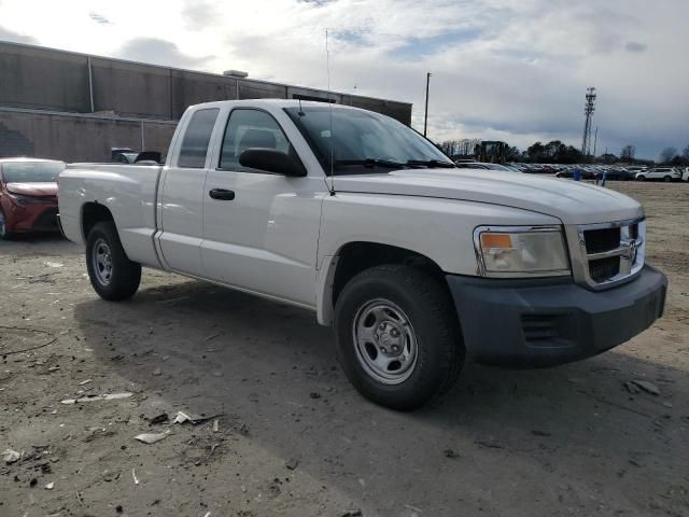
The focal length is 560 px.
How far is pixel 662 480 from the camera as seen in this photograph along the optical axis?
110 inches

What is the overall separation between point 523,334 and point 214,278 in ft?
8.84

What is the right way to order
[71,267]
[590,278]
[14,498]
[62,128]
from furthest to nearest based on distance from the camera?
[62,128], [71,267], [590,278], [14,498]

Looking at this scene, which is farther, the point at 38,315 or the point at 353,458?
the point at 38,315

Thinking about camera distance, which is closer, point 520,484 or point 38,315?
point 520,484

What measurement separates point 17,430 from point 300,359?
1.93 meters

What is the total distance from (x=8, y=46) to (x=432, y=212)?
4339 centimetres

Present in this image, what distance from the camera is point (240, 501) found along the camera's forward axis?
8.50ft

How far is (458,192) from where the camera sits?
3158 mm

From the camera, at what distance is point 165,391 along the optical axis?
12.3 feet

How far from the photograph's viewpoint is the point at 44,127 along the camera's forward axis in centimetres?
3005

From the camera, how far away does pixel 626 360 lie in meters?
4.45

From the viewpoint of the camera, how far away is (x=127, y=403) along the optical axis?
11.7ft

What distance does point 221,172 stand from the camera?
14.7 feet

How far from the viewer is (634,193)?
1265 inches

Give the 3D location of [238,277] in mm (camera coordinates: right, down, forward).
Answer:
(-825, 147, 4379)

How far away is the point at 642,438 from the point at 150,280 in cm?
575

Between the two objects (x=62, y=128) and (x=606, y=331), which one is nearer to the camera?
(x=606, y=331)

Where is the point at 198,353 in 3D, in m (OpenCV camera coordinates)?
(-1.16, 0.76, 4.46)

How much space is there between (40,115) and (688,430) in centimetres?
3336

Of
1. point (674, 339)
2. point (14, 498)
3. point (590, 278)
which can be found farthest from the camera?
point (674, 339)

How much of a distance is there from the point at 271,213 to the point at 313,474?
189cm

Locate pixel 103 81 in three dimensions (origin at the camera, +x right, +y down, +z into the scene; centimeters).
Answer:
(-1796, -1322, 4200)
